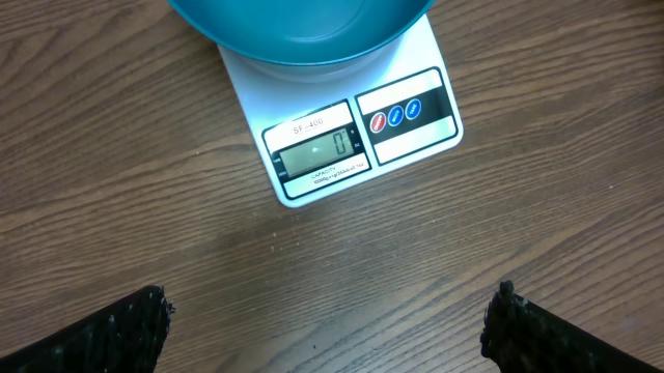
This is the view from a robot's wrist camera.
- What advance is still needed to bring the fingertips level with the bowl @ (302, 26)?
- 20.4 centimetres
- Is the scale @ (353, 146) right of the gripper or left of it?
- right
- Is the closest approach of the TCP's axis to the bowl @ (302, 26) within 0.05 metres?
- no
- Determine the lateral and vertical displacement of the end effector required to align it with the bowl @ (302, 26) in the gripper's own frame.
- left by 2.3 centimetres, then up by 7.0 centimetres
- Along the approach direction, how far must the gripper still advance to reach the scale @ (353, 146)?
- 16.9 centimetres
